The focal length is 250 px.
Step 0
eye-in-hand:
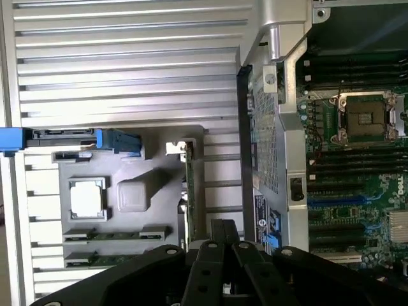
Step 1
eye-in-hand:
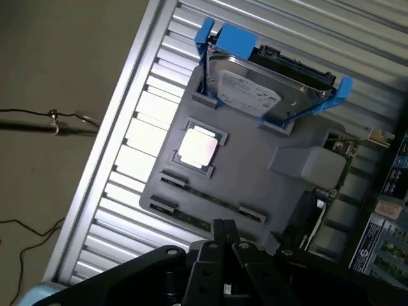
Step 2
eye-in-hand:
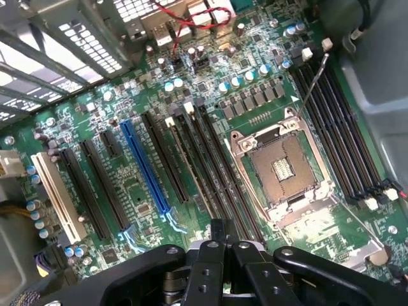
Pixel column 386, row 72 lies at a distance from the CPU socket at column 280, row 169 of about 11 cm.
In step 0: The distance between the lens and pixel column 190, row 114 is 38 cm.
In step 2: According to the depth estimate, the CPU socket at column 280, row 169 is 24 cm from the camera.
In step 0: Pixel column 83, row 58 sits 38 cm from the camera.
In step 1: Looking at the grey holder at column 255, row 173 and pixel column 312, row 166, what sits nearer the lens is pixel column 312, row 166.
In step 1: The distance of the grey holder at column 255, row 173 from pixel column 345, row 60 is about 19 cm.
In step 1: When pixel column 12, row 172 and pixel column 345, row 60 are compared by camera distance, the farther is pixel column 12, row 172.
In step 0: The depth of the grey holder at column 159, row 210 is 37 cm.
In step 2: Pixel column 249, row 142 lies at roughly 23 cm from the camera.
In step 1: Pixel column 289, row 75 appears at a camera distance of 18 cm.
